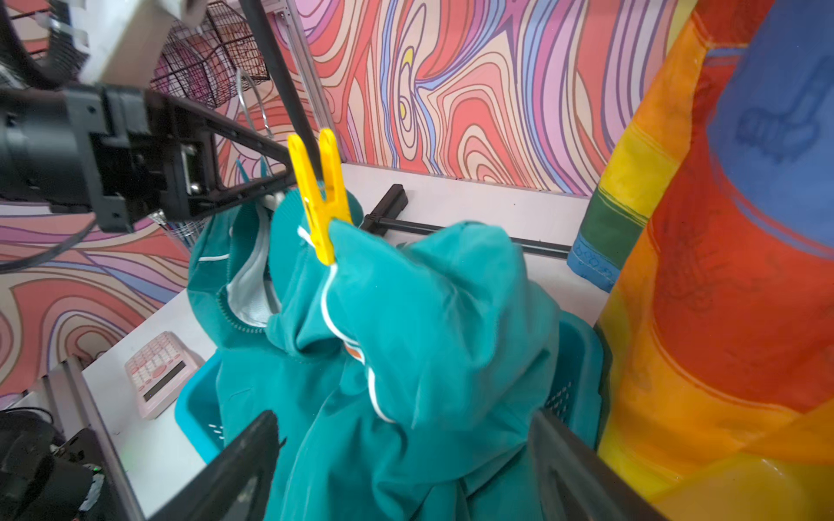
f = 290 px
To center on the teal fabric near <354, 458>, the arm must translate left.
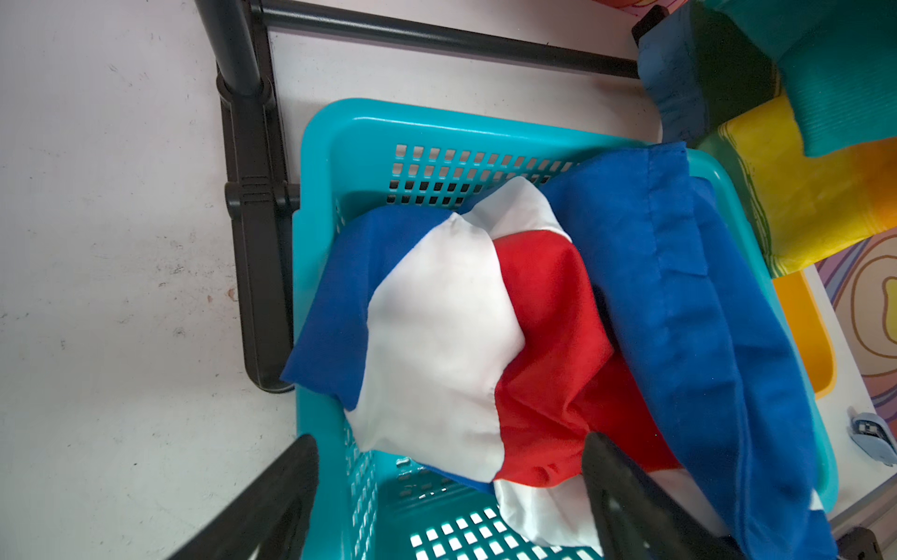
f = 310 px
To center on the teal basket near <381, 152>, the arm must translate left.
